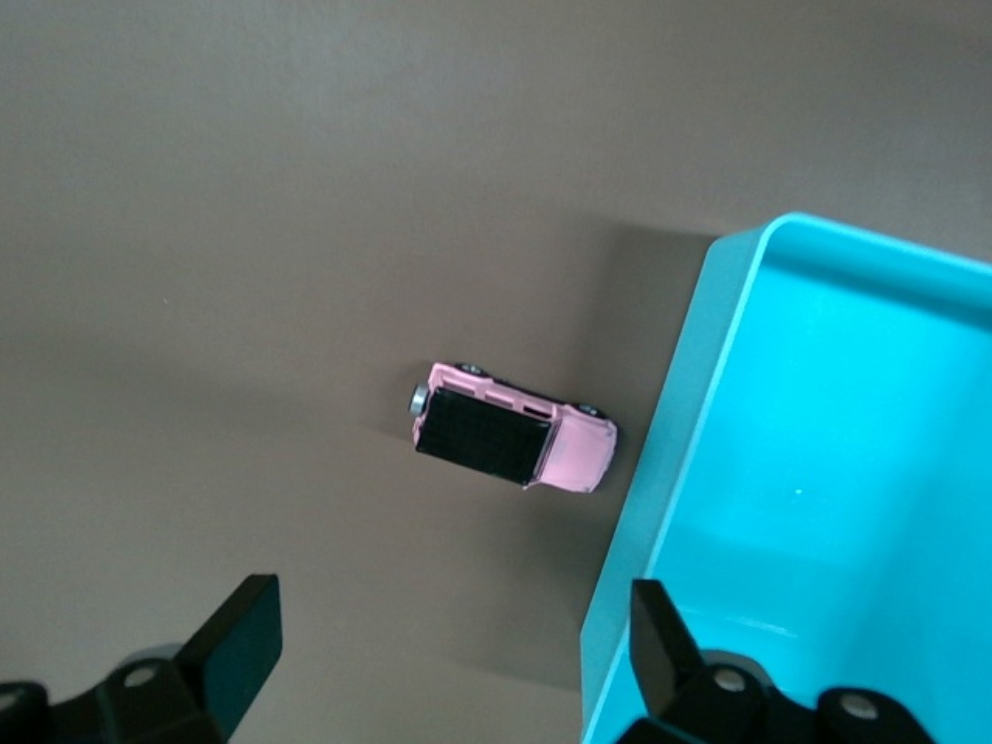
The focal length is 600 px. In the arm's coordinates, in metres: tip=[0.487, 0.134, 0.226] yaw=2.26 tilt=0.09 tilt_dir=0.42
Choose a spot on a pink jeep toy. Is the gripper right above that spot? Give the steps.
Pink jeep toy: pixel (484, 425)
Where the gripper would land: (485, 415)
Gap right in the image: about -0.001 m
Gap up in the image: about -0.006 m
Image right, in the arm's axes = (cos(yaw), sin(yaw)) = (cos(2.26), sin(2.26)) = (-0.636, 0.772)
Image up, in the arm's axes = (-sin(yaw), cos(yaw)) = (-0.772, -0.636)
Move = gap right * image right + gap up * image up = -0.001 * (-0.636, 0.772) + (-0.006) * (-0.772, -0.636) = (0.005, 0.003) m
Target = tip + move = (0.487, 0.134) + (0.005, 0.003) = (0.492, 0.137) m
Distance to move = sqrt(0.005^2 + 0.003^2) = 0.006 m
Lined up (within 0.02 m)? 0.006 < 0.02, so yes
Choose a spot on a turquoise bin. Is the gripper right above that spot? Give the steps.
Turquoise bin: pixel (808, 510)
Where the gripper would land: (485, 415)
Gap right in the image: about 0.212 m
Gap up in the image: about -0.080 m
Image right, in the arm's axes = (cos(yaw), sin(yaw)) = (cos(2.26), sin(2.26)) = (-0.636, 0.772)
Image up, in the arm's axes = (-sin(yaw), cos(yaw)) = (-0.772, -0.636)
Move = gap right * image right + gap up * image up = 0.212 * (-0.636, 0.772) + (-0.080) * (-0.772, -0.636) = (-0.073, 0.215) m
Target = tip + move = (0.487, 0.134) + (-0.073, 0.215) = (0.414, 0.349) m
Distance to move = sqrt((-0.073)^2 + 0.215^2) = 0.227 m
Lined up (within 0.02 m)? 0.227 >= 0.02, so no
